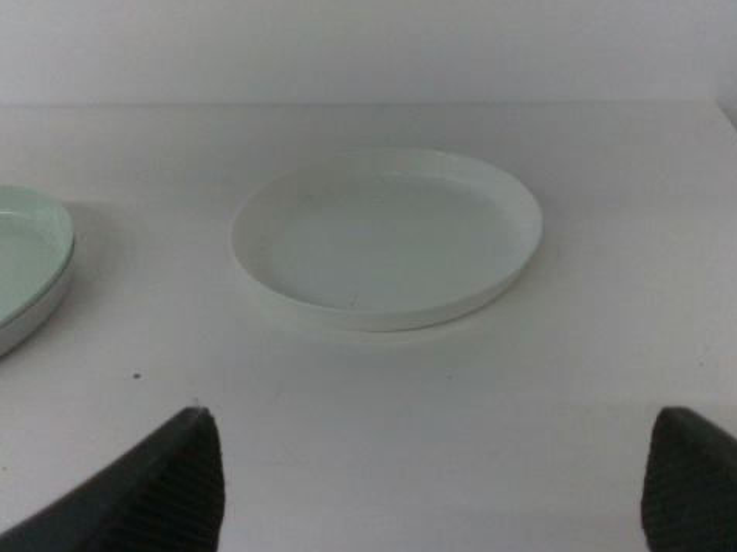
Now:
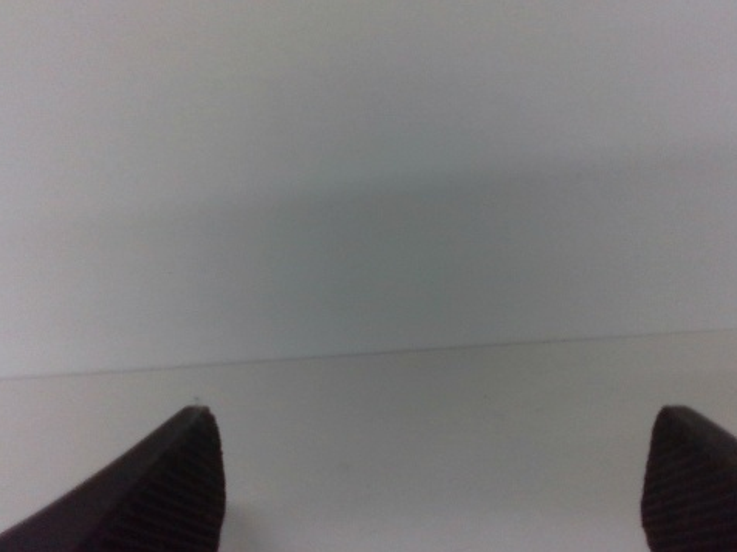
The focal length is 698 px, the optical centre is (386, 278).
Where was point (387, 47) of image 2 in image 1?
out of view
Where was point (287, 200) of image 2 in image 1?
out of view
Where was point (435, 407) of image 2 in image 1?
[326, 143]
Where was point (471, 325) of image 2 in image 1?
[374, 82]
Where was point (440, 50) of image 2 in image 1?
out of view
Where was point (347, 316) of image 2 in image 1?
[242, 58]
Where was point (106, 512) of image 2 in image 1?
on the gripper
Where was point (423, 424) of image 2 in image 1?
[311, 153]
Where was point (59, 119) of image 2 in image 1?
out of view
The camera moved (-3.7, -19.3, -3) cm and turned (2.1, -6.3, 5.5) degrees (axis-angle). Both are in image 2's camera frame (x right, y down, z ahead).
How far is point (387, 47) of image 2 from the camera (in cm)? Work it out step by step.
Same point in image 1: out of view, so can't triangulate
Depth: about 51.7 cm
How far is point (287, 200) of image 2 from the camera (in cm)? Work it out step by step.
Same point in image 1: out of view, so can't triangulate
Depth: about 59.3 cm
